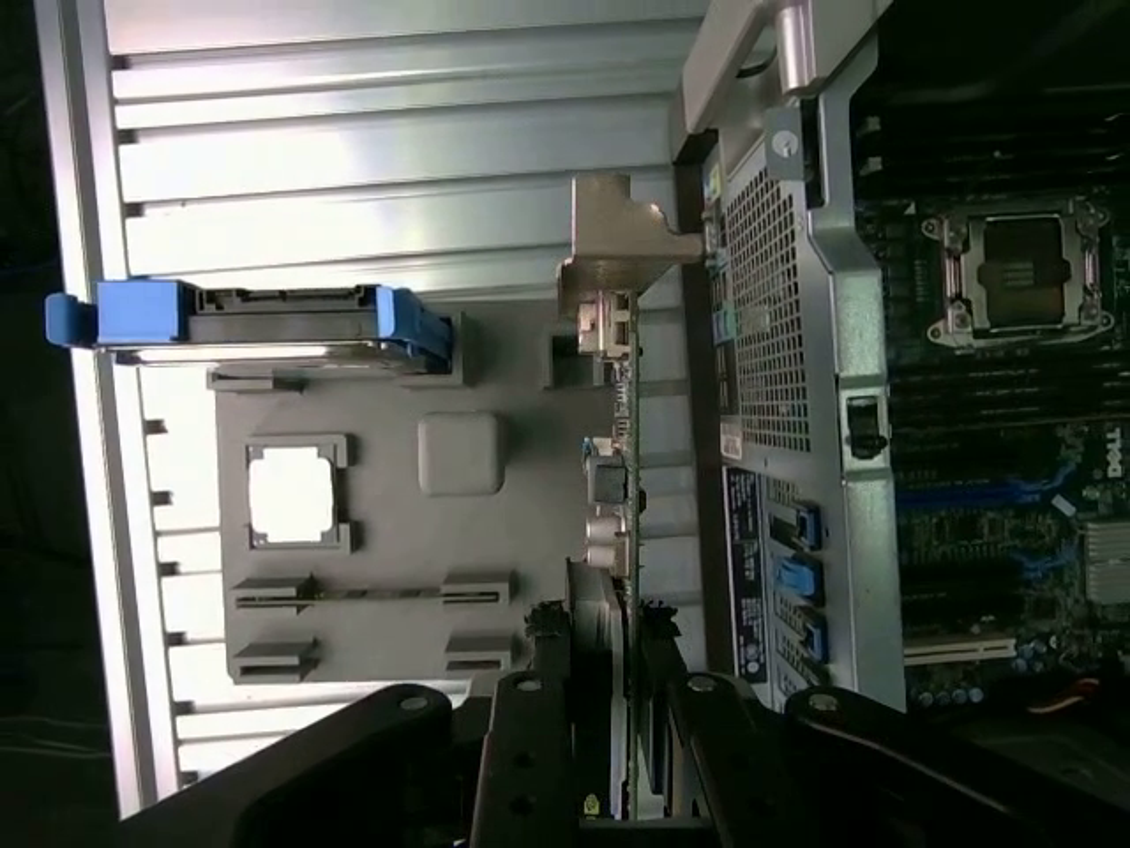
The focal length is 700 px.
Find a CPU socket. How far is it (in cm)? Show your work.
Position in the image: (1017, 260)
Endpoints: (944, 278), (1099, 270)
Size in pixels = √((1099 - 944)² + (278 - 270)²) = 155 px
True size ≈ 8.4 cm
Depth = focal length × true size / size in pixels = 700 × 8.4 / 155 = 37.9 cm
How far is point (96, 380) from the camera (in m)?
0.381
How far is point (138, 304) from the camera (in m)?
0.223
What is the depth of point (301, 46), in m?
0.379
